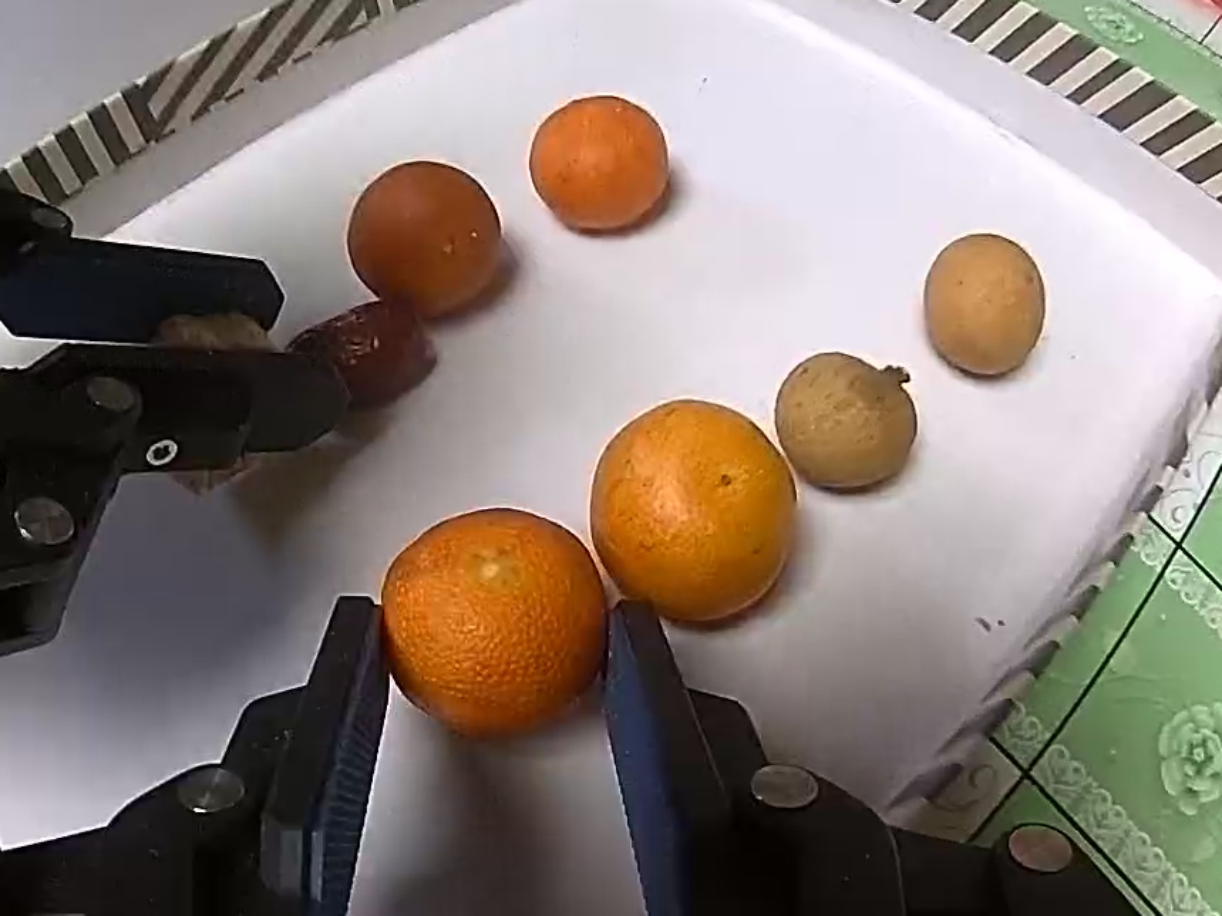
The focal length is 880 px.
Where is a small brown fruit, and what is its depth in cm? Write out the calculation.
Location: (840, 411)
Opposite edges: (846, 354), (846, 490)
Size in the image = 490 − 354 = 136 px
Real size ≈ 2.3 cm
Distance = focal length × real size / size in the image = 880 × 2.3 / 136 = 14.9 cm
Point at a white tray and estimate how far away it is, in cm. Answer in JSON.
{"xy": [840, 135], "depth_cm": 20.4}
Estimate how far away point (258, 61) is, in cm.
21.8
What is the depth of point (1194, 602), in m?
0.125
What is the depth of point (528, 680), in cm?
10.9
